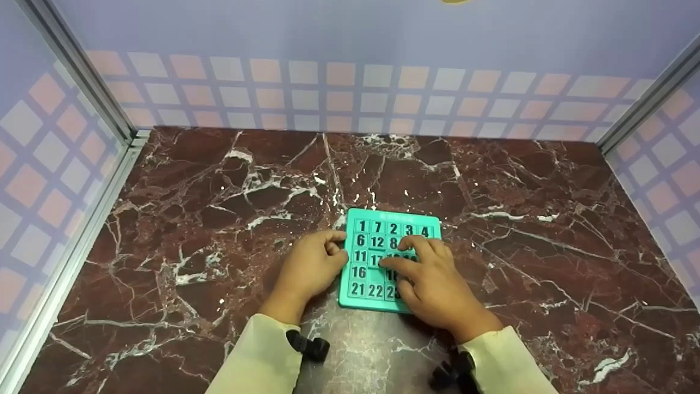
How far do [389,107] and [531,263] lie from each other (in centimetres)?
44.3

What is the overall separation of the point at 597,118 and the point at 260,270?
2.820ft

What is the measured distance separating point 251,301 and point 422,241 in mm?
305

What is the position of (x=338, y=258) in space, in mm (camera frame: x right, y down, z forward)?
(-19, 102, 526)

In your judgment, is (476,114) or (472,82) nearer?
(472,82)

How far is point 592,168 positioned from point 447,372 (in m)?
0.639

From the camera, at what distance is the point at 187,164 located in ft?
2.268

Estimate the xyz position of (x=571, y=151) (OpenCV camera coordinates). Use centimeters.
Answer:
(56.3, -11.6, 79.8)

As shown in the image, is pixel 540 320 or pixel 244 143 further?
pixel 244 143

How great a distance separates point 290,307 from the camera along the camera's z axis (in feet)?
1.506

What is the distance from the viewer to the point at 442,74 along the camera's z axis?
673 millimetres

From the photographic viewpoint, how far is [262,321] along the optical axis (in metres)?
0.432

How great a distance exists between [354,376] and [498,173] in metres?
0.537

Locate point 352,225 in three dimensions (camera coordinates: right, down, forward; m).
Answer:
(0.005, 0.056, 0.622)

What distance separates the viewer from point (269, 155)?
2.373 ft

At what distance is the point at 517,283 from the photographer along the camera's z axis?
0.584 m

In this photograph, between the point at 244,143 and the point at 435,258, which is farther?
the point at 244,143

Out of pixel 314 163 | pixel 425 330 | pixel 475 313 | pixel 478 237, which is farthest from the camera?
pixel 314 163

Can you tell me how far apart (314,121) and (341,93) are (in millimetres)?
103

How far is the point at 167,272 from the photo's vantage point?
1.815ft

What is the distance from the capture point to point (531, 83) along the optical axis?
2.249 ft

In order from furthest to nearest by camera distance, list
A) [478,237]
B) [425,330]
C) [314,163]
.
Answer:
[314,163], [478,237], [425,330]

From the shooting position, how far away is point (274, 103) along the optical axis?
2.374 ft
